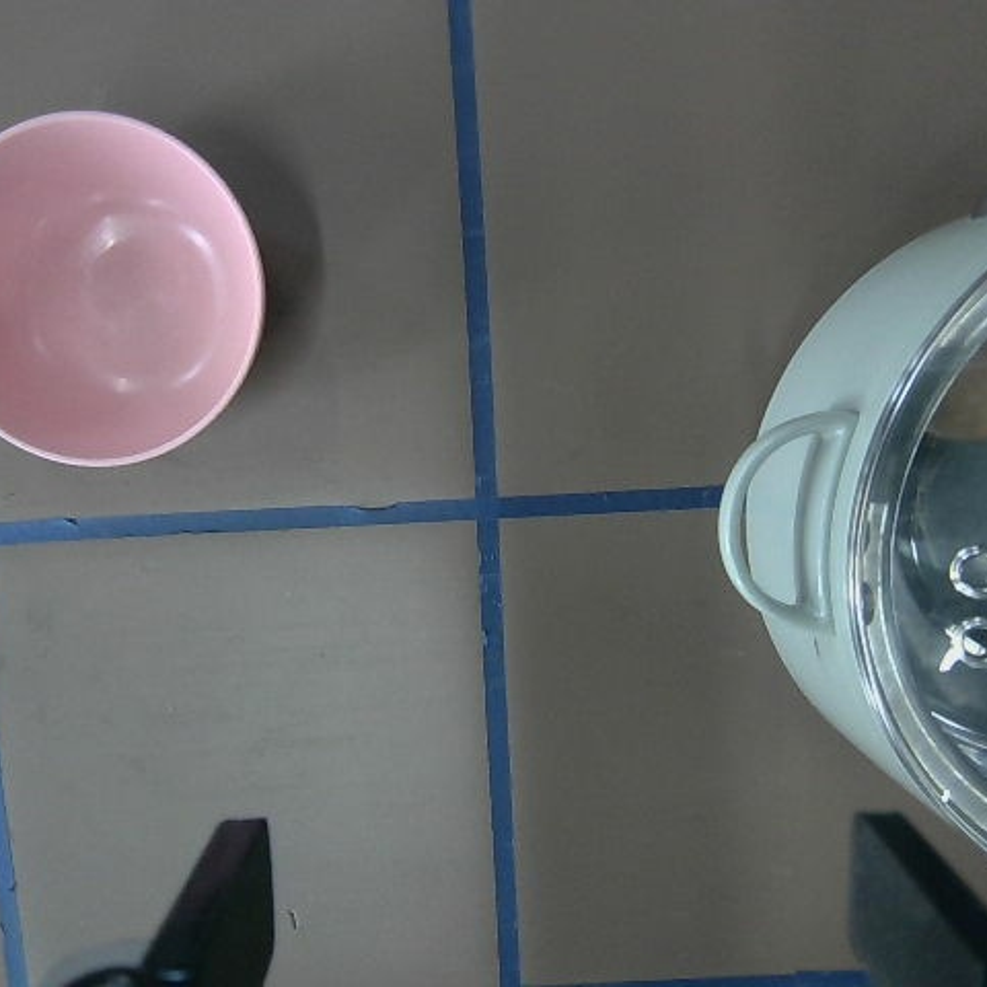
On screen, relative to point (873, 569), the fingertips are lower.
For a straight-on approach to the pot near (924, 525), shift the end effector 16.9 cm right and 2.1 cm up.
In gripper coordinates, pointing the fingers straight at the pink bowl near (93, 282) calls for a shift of 18.1 cm left and 12.3 cm up.
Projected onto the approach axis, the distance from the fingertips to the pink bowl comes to 26.7 cm.
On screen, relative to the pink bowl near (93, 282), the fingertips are lower.
